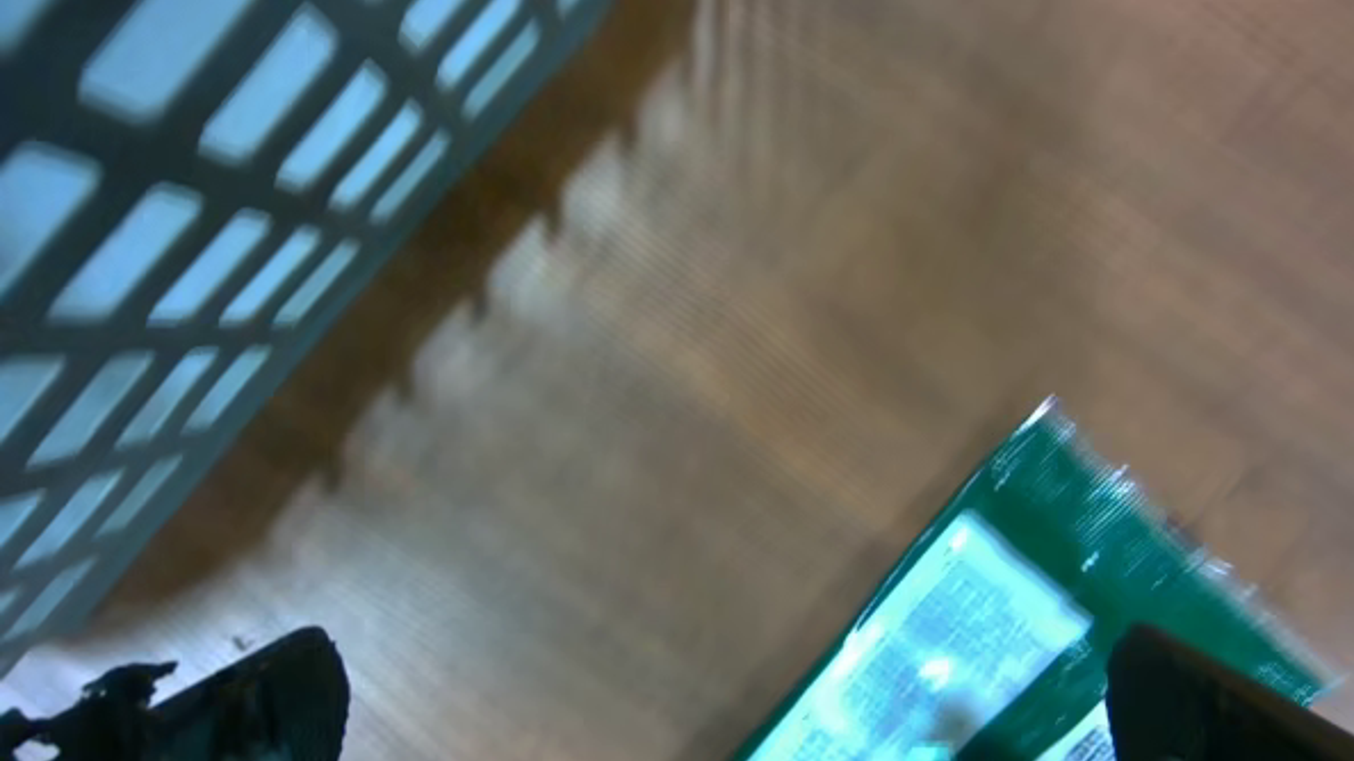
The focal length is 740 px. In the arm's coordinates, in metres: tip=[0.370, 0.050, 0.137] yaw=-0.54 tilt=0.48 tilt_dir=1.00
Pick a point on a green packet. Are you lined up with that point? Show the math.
Green packet: at (1051, 561)
Spot straight below the gripper: (724, 518)
Error right in the picture ~ 0.104 m
Error up in the picture ~ -0.012 m
Picture right, in the arm's axes = (cos(yaw), sin(yaw)) = (cos(-0.54), sin(-0.54)) = (0.858, -0.514)
Picture up, in the arm's axes = (-sin(yaw), cos(yaw)) = (0.514, 0.858)
Move = error right * picture right + error up * picture up = 0.104 * (0.858, -0.514) + (-0.012) * (0.514, 0.858) = (0.083, -0.064) m
Goal = tip + move = (0.370, 0.050) + (0.083, -0.064) = (0.453, -0.014) m
Length of the move = sqrt(0.083**2 + (-0.064)**2) = 0.105 m
Lined up (within 0.02 m)? 0.105 >= 0.02, so no
